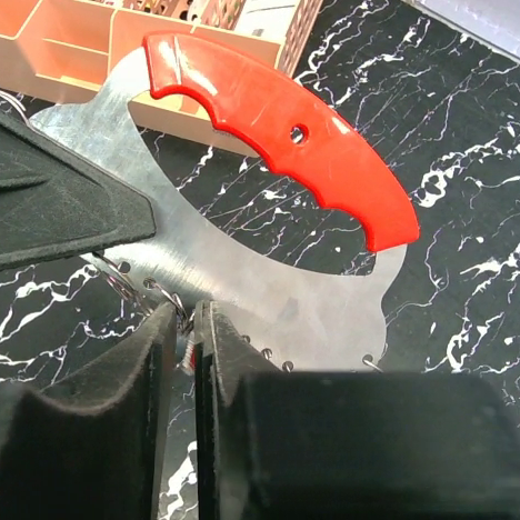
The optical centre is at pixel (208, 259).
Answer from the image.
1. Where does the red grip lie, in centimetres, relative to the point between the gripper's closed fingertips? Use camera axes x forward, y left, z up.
(-0.7, -3.3, 6.5)
